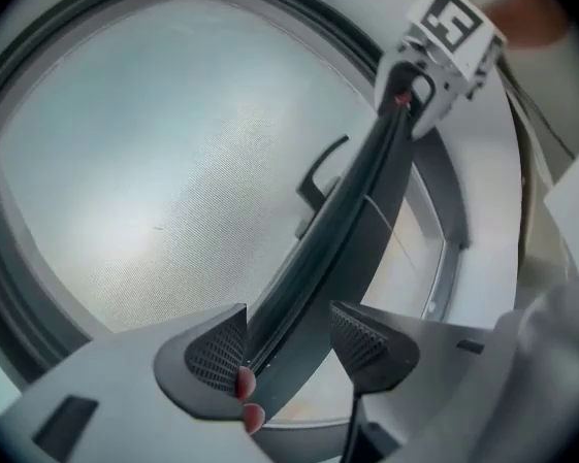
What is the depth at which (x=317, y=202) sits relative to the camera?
8.67 inches

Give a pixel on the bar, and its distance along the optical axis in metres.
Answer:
(339, 218), 0.191 metres

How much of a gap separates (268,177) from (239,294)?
16.6 centimetres

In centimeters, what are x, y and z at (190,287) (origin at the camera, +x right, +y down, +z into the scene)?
(-12.4, 7.0, 17.0)

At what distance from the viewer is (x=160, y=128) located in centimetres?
15.1

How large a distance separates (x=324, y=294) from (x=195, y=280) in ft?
0.521

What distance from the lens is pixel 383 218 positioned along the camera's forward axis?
221mm

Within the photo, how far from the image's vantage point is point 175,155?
0.163 m

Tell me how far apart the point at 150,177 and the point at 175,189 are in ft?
0.127

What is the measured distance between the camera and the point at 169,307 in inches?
6.20

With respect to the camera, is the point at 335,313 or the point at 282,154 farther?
the point at 282,154

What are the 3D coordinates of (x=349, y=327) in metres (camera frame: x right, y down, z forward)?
(0.037, 0.059, 0.083)

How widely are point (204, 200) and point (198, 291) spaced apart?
0.379 feet

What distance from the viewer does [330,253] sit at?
0.584ft

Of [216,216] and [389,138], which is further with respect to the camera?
[389,138]

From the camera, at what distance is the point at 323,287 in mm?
170

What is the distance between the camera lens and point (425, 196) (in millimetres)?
473

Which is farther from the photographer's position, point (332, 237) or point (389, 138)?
point (389, 138)
